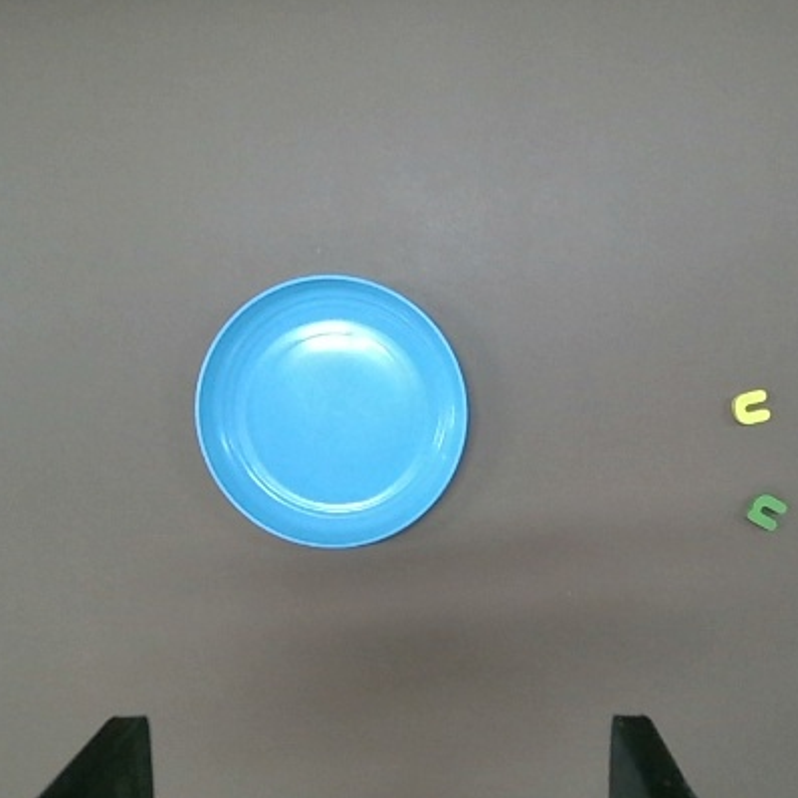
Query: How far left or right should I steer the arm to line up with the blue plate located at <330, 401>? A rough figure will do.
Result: 7 centimeters left
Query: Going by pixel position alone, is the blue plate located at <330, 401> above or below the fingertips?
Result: above
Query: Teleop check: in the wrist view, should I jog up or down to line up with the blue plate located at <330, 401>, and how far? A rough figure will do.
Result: 5 centimeters up
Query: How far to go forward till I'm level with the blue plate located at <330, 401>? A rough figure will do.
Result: 42 centimeters
